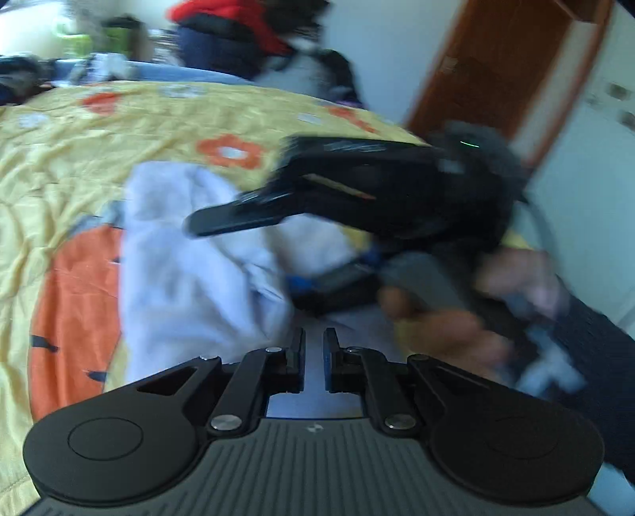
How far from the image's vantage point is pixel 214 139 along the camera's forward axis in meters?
0.388

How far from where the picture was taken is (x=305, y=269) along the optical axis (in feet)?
0.837

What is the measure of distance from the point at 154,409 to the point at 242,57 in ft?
5.187

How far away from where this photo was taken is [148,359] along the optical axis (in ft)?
0.509

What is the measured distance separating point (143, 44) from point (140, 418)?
2.549 metres

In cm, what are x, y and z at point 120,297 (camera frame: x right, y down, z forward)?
(-14.4, 2.5, 18.7)

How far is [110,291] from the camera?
0.188 metres

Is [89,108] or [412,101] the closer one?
[89,108]

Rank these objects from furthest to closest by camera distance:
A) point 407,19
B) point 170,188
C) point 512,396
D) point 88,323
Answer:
point 407,19, point 170,188, point 88,323, point 512,396

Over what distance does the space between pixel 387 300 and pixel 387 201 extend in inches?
2.38

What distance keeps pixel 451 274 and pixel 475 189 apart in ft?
0.151

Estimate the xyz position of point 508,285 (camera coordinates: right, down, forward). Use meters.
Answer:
(0.101, 0.011, 0.130)

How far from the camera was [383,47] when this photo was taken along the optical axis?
5.314 feet

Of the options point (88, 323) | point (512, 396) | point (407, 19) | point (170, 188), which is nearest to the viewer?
point (512, 396)

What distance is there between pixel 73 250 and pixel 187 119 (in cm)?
31.9

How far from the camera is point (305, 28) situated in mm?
1356

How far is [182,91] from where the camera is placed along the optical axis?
50.9cm

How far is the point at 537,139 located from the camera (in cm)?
168.6

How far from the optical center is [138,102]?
421 millimetres

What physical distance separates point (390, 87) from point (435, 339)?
218.5 cm

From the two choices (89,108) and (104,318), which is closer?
(104,318)

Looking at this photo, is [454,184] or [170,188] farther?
[170,188]

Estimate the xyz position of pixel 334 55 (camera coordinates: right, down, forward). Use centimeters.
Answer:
(13.5, -139.6, 163.7)
